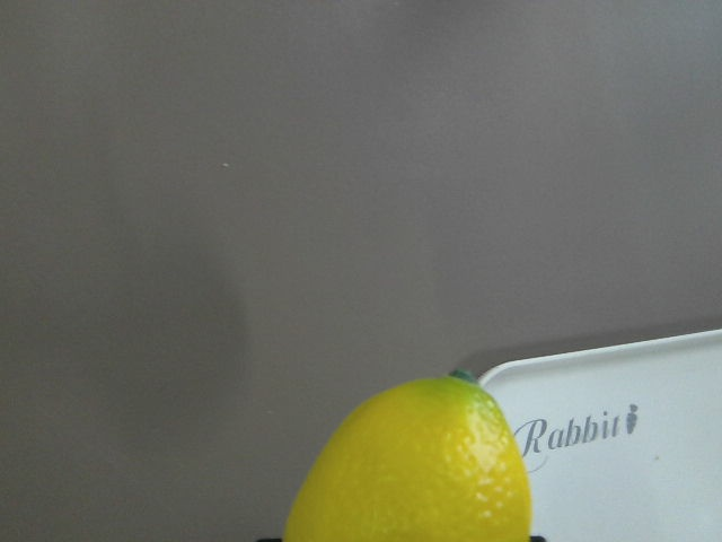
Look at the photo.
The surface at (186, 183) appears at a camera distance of twenty-seven centimetres.
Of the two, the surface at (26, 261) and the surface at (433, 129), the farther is the surface at (433, 129).
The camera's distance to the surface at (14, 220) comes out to twenty-four centimetres.
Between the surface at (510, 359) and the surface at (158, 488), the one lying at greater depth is the surface at (510, 359).
